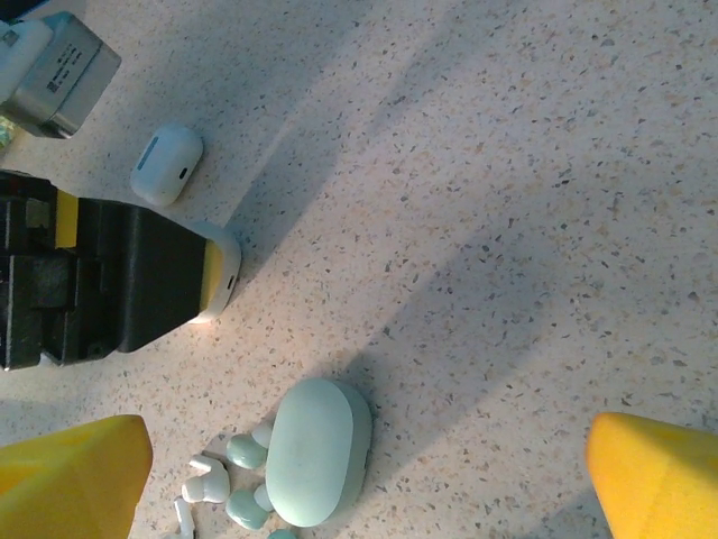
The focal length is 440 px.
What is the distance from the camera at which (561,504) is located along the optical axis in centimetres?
15.6

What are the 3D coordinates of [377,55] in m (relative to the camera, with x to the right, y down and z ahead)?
(0.010, -0.130, 0.260)

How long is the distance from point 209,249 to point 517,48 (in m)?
0.19

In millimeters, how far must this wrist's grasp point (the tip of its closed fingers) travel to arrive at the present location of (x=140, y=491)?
49

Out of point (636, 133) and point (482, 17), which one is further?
point (482, 17)

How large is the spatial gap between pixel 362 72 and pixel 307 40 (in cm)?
6.1

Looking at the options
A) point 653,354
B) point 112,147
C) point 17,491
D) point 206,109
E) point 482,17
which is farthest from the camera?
point 112,147

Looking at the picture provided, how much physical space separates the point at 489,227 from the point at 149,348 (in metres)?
0.22

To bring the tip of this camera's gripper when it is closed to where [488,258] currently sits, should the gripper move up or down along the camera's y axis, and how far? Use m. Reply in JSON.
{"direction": "up", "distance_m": 0.041}

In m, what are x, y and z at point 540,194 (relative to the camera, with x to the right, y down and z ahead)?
(0.079, -0.035, 0.191)

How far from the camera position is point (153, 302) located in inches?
7.60

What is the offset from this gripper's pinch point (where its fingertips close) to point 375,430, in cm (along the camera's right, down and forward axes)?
(0.5, 3.6, 10.4)

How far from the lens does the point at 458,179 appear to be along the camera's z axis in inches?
8.35

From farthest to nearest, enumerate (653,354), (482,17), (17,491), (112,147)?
(112,147), (482,17), (653,354), (17,491)

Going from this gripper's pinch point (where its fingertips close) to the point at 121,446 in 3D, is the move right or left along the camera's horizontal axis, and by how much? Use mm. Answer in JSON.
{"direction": "left", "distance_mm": 48}

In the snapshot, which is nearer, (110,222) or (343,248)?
(110,222)

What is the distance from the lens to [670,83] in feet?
0.59

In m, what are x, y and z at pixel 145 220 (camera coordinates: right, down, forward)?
(-0.091, -0.023, 0.184)

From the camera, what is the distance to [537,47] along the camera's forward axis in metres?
0.21

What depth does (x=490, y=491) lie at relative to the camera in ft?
0.55

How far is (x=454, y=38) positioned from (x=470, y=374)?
0.18 meters

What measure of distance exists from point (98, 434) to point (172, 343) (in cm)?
20.7

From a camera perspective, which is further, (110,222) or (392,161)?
(392,161)

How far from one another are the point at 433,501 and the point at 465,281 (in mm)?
93

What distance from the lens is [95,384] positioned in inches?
11.78

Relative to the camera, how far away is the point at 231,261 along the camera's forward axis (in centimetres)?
25.2

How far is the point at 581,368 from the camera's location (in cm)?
16.5
